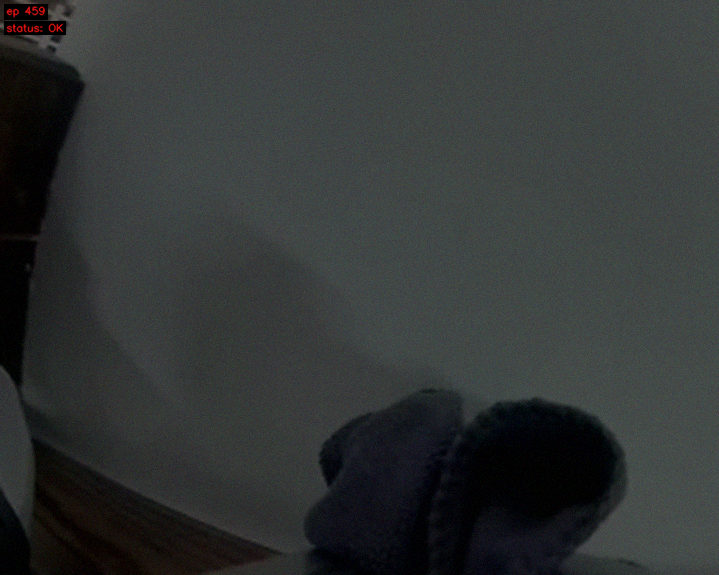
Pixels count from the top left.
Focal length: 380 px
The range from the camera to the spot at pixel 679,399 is 0.104m.
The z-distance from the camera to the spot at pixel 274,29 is 0.202m.
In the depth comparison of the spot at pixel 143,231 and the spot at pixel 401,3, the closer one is the spot at pixel 401,3.
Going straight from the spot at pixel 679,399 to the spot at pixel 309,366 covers 0.157m.
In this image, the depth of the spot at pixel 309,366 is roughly 0.177m.
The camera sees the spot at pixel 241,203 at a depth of 0.200m.
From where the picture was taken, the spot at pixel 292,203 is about 0.186m away.
